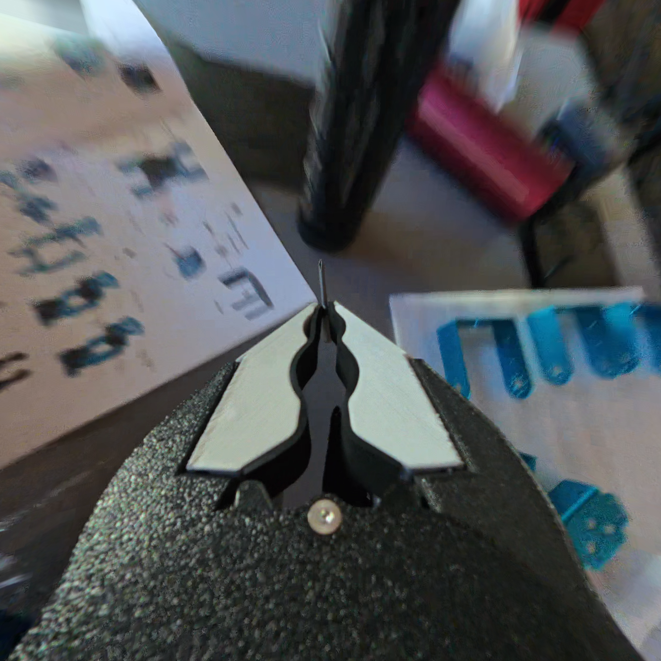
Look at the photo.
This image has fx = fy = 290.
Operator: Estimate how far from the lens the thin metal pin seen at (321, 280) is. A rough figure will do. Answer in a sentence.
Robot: The camera depth at the thin metal pin seen at (321, 280) is 21 cm.
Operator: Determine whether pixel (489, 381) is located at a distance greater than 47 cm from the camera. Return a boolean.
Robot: False
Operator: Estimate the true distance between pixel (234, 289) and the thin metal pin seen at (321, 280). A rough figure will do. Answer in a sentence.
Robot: The estimated distance from the thin metal pin seen at (321, 280) to pixel (234, 289) is 7 cm.
